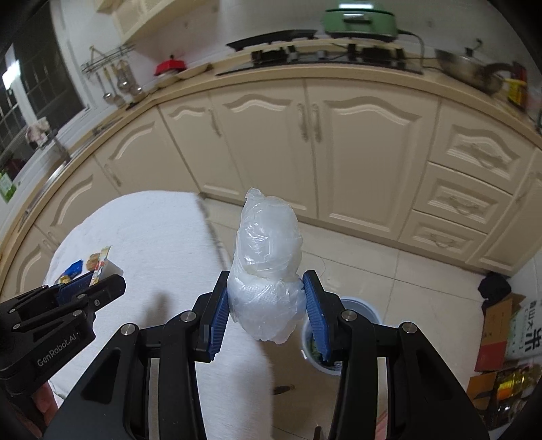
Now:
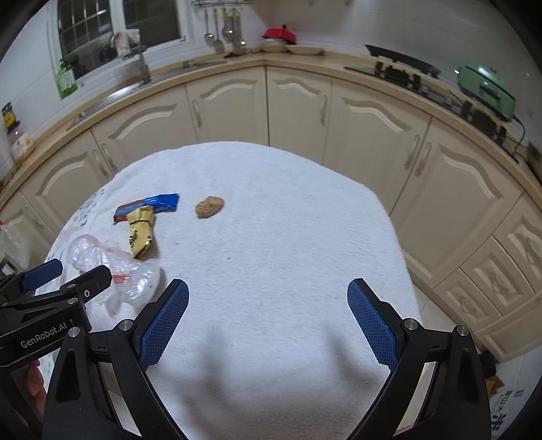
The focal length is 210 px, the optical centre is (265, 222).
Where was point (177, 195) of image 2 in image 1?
[81, 261]
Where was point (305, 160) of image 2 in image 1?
[156, 192]
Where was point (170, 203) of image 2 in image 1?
[78, 268]
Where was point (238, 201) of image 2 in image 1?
[110, 250]
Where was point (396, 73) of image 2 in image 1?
[273, 54]
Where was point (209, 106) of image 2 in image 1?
[121, 163]
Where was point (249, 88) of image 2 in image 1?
[150, 131]
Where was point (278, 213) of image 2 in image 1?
[130, 249]
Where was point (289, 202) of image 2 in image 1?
[137, 237]
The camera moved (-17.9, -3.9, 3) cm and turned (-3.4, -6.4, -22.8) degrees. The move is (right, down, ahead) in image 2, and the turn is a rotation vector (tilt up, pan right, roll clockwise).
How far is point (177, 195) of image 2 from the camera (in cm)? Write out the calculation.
Same point in image 1: (81, 261)
Lens distortion: too large to triangulate
Depth by eye ≈ 26.9 cm
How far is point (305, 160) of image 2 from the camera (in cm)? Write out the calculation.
Same point in image 1: (156, 192)
Lens distortion: too large to triangulate
Depth by eye ≈ 31.3 cm
